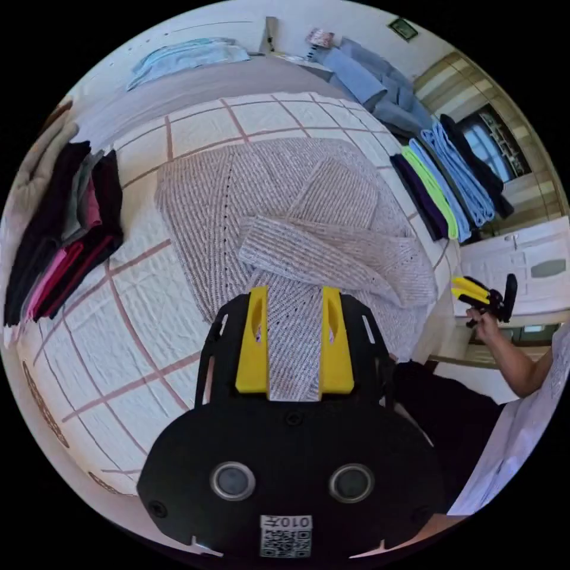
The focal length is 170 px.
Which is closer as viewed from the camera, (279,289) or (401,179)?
(279,289)

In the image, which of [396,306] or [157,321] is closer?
[157,321]

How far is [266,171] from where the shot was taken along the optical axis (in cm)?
30.7

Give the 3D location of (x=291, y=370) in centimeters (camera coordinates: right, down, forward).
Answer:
(0.8, 14.3, 28.3)

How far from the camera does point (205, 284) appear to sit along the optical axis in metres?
0.259

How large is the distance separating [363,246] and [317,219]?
0.118 m

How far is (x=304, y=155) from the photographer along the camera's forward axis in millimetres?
347

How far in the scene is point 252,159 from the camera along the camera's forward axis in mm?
304

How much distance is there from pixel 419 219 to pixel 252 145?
0.644m

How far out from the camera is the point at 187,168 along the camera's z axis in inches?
10.41

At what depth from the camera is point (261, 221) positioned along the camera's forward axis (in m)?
0.284

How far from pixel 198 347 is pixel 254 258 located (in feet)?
0.603

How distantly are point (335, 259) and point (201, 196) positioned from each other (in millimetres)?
291

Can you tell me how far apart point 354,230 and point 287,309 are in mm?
233

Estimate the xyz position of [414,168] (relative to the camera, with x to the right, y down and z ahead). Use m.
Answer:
(0.498, -0.481, 0.424)

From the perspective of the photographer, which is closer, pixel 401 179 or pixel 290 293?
pixel 290 293

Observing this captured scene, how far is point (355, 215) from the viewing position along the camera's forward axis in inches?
13.85

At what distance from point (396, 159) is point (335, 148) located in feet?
1.046

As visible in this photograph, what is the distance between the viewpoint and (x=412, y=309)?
40.7 centimetres

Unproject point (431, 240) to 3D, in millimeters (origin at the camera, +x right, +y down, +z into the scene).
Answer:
(595, -209, 516)

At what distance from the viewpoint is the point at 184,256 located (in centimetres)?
24.9
